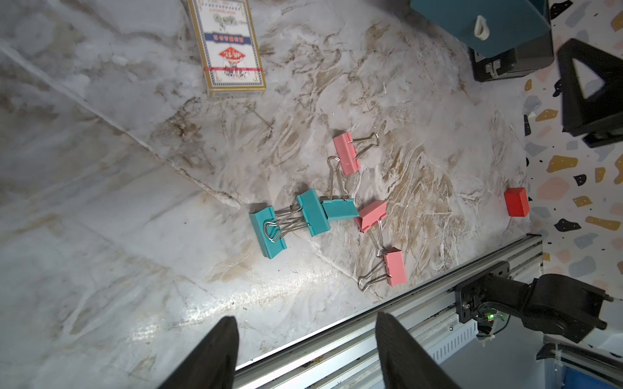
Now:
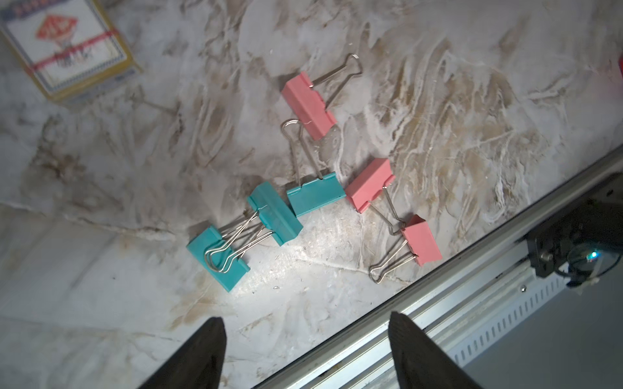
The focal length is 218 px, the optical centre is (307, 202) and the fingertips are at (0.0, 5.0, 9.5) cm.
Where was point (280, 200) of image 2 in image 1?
[319, 204]
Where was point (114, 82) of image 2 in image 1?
[242, 94]
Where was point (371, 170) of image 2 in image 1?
[374, 205]
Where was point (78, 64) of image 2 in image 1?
[235, 77]
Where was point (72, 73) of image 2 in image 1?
[230, 80]
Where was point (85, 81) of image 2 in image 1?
[235, 87]
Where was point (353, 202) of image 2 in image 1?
[360, 223]
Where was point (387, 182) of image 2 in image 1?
[381, 218]
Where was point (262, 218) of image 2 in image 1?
[304, 213]
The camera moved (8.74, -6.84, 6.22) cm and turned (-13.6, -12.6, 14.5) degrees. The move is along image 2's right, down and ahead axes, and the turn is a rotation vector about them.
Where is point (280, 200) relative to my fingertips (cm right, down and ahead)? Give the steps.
Match in image 1: (319, 204)
Lens distortion: small
Corrected for the turn = (319, 204) rotated by (13.6, 12.6, -14.5) degrees = (363, 141)
Disparity in x = 363 - 280 = 83 px
Pixels from centre = 363 - 307 = 56 px
Depth = (focal length * move right - pixels from centre * move ahead) / disparity = (218 * 8.74 - 56 * 6.22) / 83 = (1905.32 - 348.32) / 83 = 1557 / 83 = 18.8 cm
Right of the camera = (x - centre x) * depth / focal length = (280 - 307) * 18.8 / 218 = -2.3 cm
Down from the camera = (y - centre y) * depth / focal length = (200 - 202) * 18.8 / 218 = -0.2 cm
Offset = (right, down, depth) - fingertips = (-2.3, -0.2, 18.8) - (0.0, 5.0, 9.5) = (-2.3, -5.2, 9.3) cm
Between the fingers? no
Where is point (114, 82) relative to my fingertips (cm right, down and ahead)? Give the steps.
Match in image 1: (242, 94)
Lens distortion: small
Corrected for the turn = (242, 94) rotated by (13.6, 12.6, -14.5) degrees = (252, 46)
Disparity in x = 252 - 114 = 138 px
Pixels from centre = 252 - 307 = -55 px
Depth = (focal length * move right - pixels from centre * move ahead) / disparity = (218 * 8.74 - (-55) * 6.22) / 138 = (1905.32 - (-342.1)) / 138 = 2247.42 / 138 = 16.3 cm
Right of the camera: about -14.4 cm
Down from the camera: about -8.4 cm
Offset = (right, down, depth) - fingertips = (-14.4, -8.4, 16.3) - (0.0, 5.0, 9.5) = (-14.4, -13.4, 6.8) cm
Between the fingers? no
